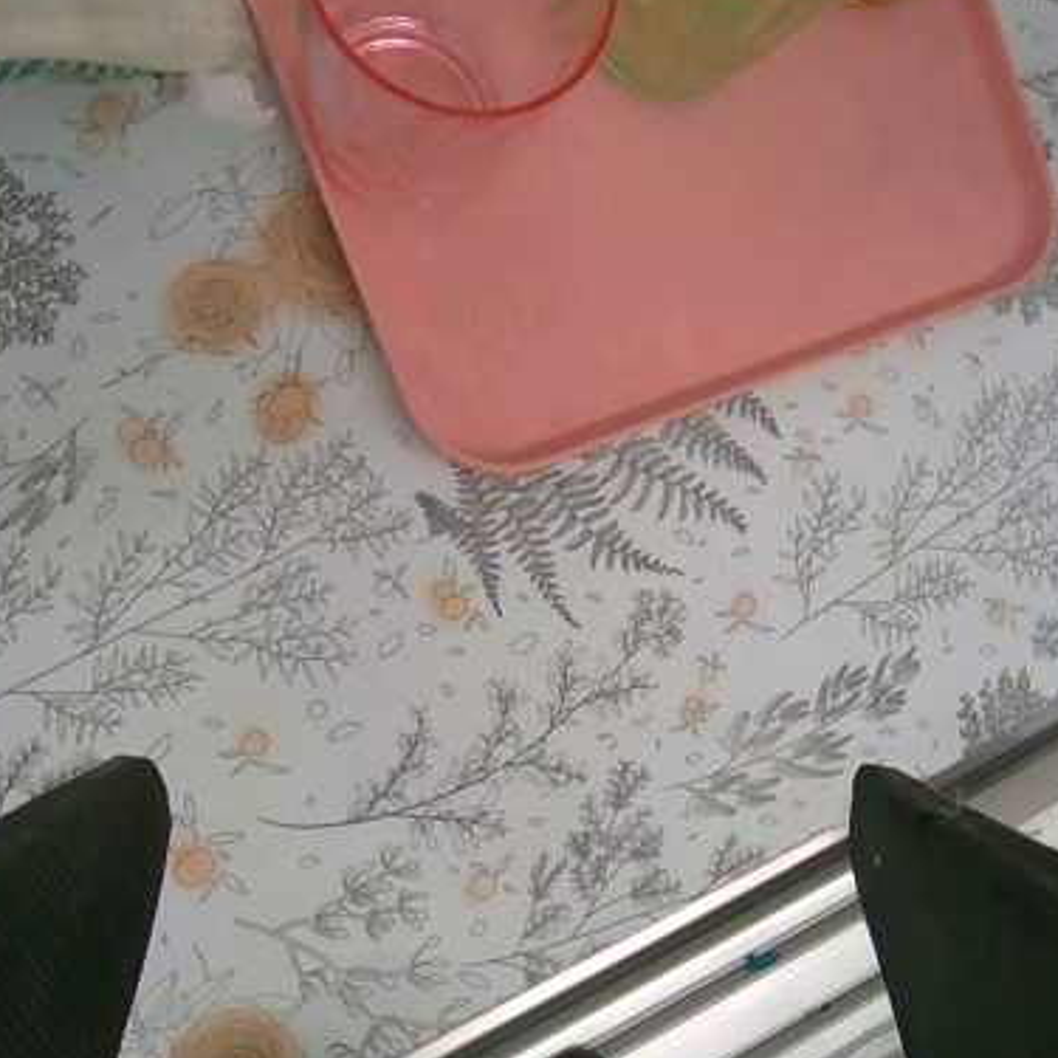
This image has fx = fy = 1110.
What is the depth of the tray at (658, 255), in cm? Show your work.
True size: about 10.3 cm
Edges: (662, 106), (742, 388)
Size in pixels = sqrt((742 - 662)^2 + (388 - 106)^2) = 293 px
Depth = focal length * true size / size in pixels = 1110 * 10.3 / 293 = 39.0 cm
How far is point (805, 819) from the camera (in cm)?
40.1
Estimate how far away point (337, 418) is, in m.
0.36
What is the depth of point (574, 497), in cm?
38.1
